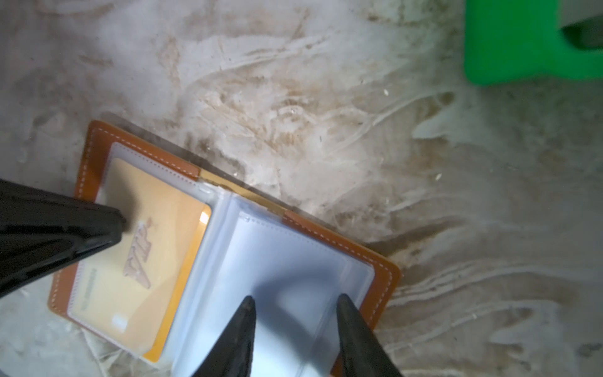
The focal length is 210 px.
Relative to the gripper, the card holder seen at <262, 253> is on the left.
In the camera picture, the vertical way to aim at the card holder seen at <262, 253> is up.
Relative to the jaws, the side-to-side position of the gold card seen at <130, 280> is 8.2 centimeters left.
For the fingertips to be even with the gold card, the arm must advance 1.3 centimeters.
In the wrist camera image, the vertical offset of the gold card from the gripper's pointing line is 0.1 centimeters up.
